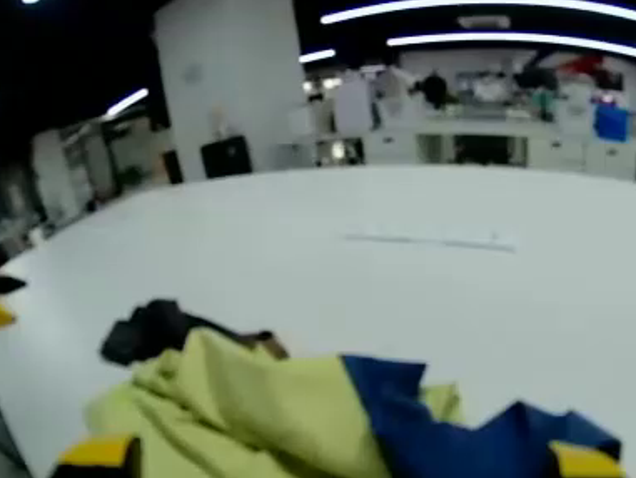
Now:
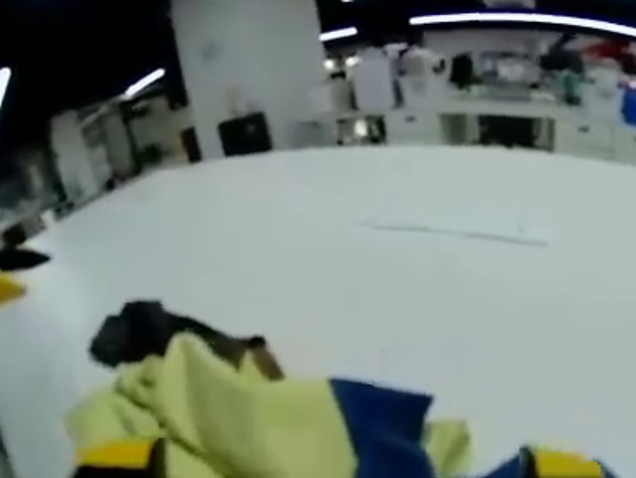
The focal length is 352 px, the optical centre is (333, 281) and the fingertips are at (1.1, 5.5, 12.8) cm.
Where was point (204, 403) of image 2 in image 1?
[225, 386]
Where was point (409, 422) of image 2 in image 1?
[409, 383]
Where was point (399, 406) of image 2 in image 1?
[399, 373]
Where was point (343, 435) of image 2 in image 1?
[354, 397]
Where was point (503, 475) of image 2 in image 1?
[493, 427]
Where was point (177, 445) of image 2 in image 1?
[200, 425]
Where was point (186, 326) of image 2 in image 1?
[200, 324]
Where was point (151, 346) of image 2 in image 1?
[168, 342]
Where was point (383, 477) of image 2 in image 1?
[393, 427]
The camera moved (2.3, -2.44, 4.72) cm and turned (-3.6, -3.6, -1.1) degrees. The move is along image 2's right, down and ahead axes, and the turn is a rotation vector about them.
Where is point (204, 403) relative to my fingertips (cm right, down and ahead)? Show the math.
Match in image 1: (225, 386)
Lens distortion: too large to triangulate
Depth ≈ 23.5 cm
Right of the camera ≈ -9.4 cm
Down from the camera ≈ 8.9 cm
Offset = (right, down, depth) − fingertips = (-9.4, 8.9, 23.5) − (1.1, 5.5, 12.8) = (-10.5, 3.4, 10.7) cm
Is that point where the fingertips would close? no
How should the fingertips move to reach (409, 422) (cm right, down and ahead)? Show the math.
Match in image 1: (409, 383)
Lens distortion: small
Corrected for the turn = (409, 383) rotated by (3.6, 3.6, 1.1) degrees = (429, 362)
Disparity in y = 362 − 422 = -60 px
Pixels from centre = 362 − 281 = 81 px
Depth = (focal length × move down − pixels from centre × move ahead) ÷ disparity = (352 × (-2.44) − 81 × 4.72) ÷ (-60) = (-858.88 − 382.32) ÷ (-60) = -1241.2 ÷ (-60) = 20.7 cm
Right of the camera ≈ 4.9 cm
Down from the camera ≈ 8.9 cm
Offset = (right, down, depth) − fingertips = (4.9, 8.9, 20.7) − (1.1, 5.5, 12.8) = (3.8, 3.4, 7.9) cm
Is that point where the fingertips would close? no
